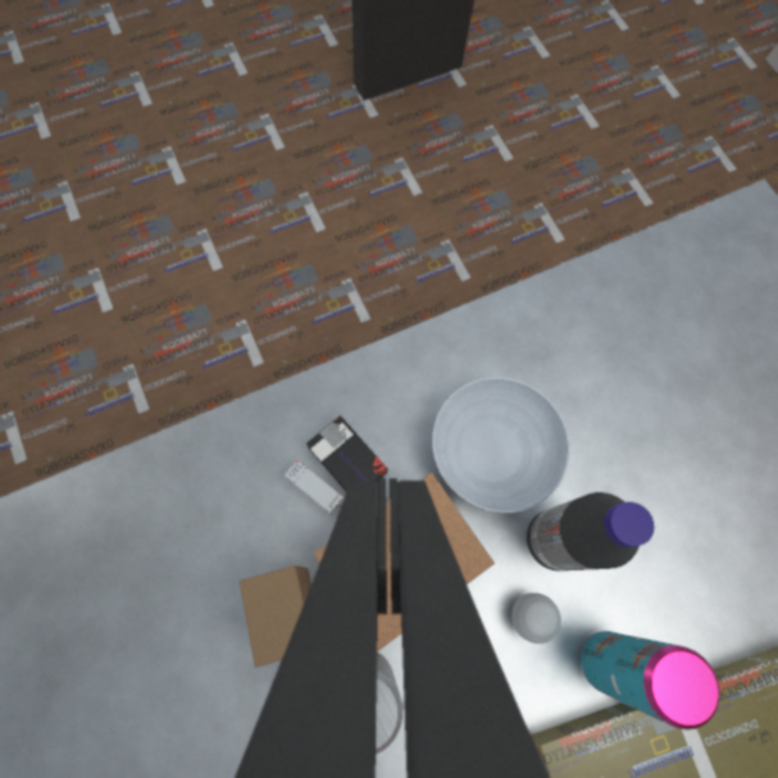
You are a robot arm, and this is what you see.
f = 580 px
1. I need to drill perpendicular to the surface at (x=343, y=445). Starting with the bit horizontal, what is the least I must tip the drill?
About 90°.
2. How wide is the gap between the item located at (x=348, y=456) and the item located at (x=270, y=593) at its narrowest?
About 7.4 centimetres.
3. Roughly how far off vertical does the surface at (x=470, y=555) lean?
About 90°.
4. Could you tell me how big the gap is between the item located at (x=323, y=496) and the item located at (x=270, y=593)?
About 5.2 centimetres.
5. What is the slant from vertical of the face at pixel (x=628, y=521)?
About 90°.
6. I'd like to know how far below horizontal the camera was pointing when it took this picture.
About 72°.
